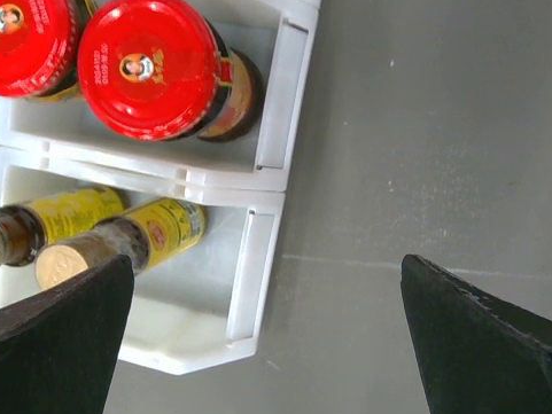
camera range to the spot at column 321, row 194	33.4 cm
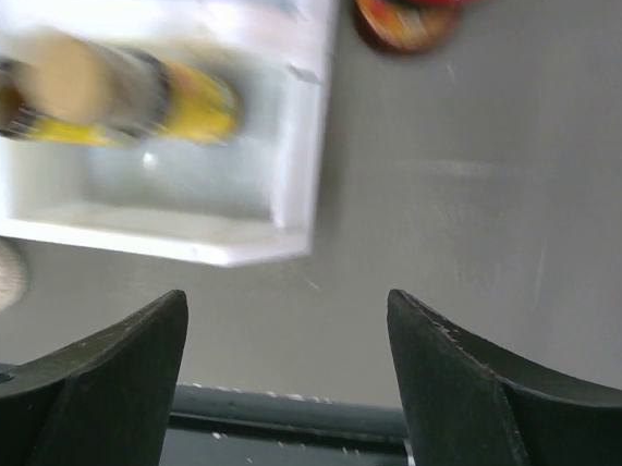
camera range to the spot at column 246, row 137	29.0 cm
